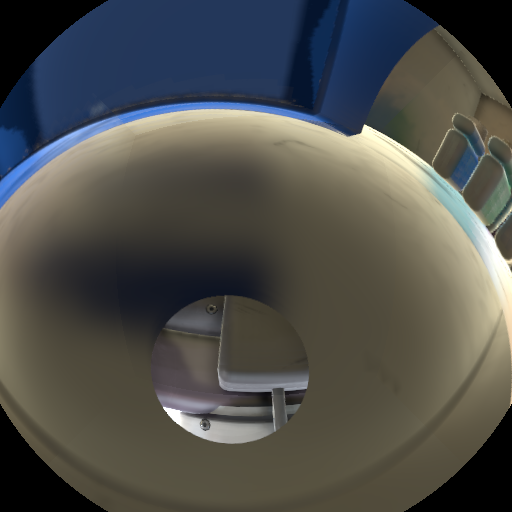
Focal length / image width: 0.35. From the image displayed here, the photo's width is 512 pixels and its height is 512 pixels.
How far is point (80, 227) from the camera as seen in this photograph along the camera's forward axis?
0.021 meters

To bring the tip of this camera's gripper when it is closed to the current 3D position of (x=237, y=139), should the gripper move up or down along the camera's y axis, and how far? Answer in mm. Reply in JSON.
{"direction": "up", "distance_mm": 21}

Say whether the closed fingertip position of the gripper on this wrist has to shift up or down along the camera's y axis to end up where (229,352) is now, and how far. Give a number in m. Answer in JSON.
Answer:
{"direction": "down", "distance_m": 0.040}

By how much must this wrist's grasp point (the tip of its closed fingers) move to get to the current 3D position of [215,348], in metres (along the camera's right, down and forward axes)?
(-0.012, 0.050, -0.103)

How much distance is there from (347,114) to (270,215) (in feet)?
0.063

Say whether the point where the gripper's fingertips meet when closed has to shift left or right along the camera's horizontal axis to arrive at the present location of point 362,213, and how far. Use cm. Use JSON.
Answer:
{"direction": "right", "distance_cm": 2.6}

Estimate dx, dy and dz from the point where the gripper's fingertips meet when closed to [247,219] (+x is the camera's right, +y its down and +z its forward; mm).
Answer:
(0, 13, -130)

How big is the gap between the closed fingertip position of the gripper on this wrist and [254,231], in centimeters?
13.2

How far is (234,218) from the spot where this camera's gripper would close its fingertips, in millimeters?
131

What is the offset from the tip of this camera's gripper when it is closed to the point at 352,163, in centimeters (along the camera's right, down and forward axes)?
(4.0, -1.8, -10.0)

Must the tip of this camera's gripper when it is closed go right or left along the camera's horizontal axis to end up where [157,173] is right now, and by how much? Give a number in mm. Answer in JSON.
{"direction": "left", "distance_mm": 21}

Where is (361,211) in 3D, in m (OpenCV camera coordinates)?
(0.024, -0.010, 0.035)

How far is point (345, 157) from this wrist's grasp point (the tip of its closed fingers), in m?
0.107

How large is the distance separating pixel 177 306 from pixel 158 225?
1.4 cm

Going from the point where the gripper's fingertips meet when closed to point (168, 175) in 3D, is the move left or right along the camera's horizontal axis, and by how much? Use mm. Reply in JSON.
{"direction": "left", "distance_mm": 17}

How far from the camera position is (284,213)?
2.9 cm

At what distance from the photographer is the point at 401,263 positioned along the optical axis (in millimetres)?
27

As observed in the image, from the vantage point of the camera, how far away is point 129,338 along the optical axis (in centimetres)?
1.4

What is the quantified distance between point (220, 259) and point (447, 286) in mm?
53

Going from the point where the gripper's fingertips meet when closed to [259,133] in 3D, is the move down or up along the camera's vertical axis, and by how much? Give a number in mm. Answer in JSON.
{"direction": "up", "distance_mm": 31}
